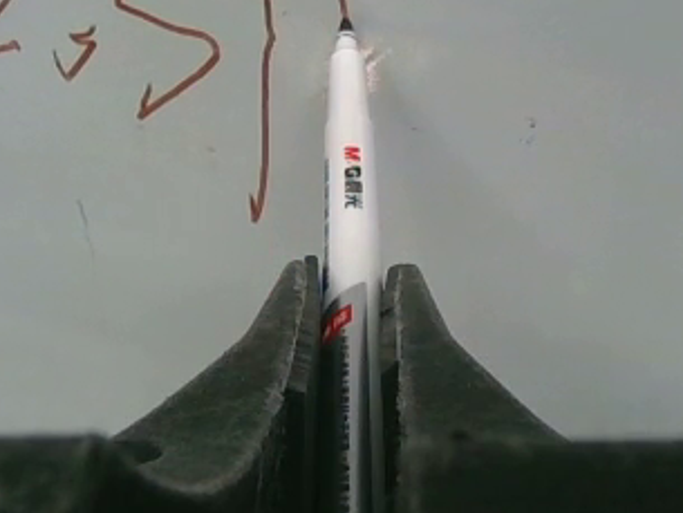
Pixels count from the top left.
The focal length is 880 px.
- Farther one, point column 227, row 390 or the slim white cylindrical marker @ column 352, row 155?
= slim white cylindrical marker @ column 352, row 155
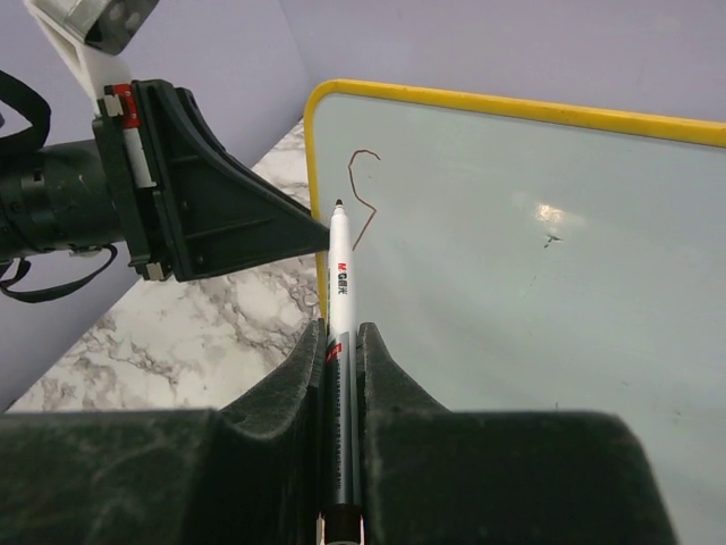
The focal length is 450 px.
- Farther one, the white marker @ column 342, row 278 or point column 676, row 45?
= point column 676, row 45
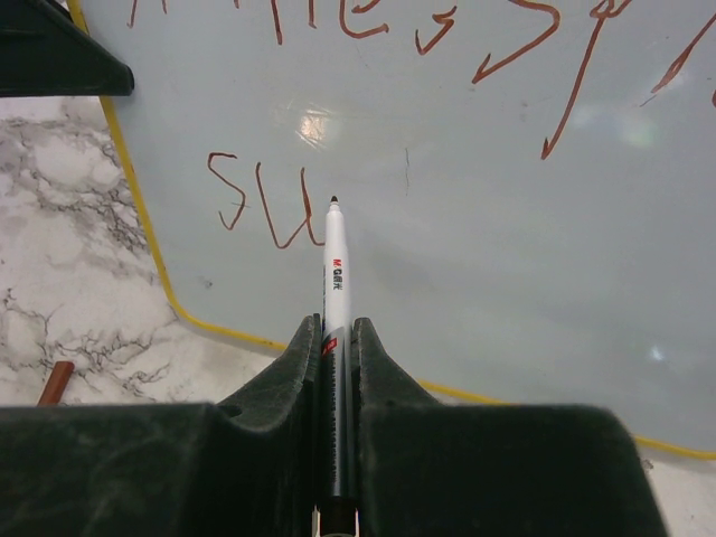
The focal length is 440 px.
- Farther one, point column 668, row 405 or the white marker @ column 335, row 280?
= point column 668, row 405
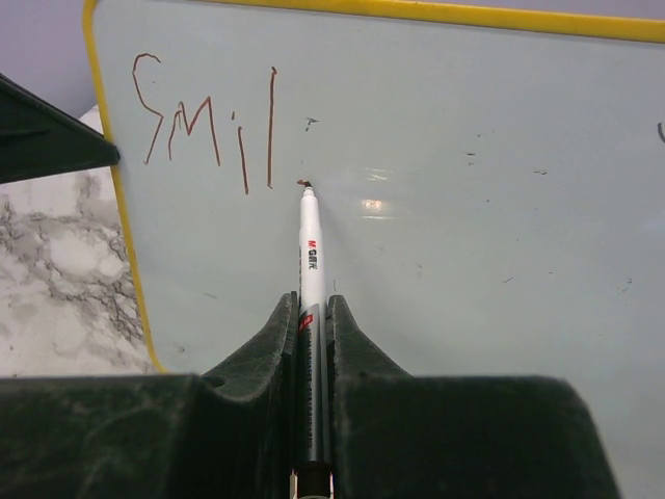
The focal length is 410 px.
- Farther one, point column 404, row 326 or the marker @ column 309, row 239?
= point column 404, row 326
